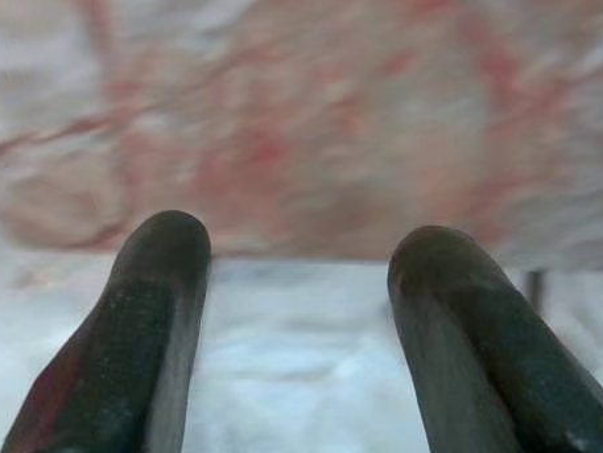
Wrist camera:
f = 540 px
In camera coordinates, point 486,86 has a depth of 40.6cm.
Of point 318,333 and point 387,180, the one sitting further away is point 318,333.
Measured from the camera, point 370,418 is 76.0cm away.
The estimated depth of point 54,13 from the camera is 33.1cm.
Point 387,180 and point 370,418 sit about 41.5cm from each other.
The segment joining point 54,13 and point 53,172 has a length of 15.8cm.
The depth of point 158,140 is 42.7cm.
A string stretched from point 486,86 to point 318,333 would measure 49.8cm.
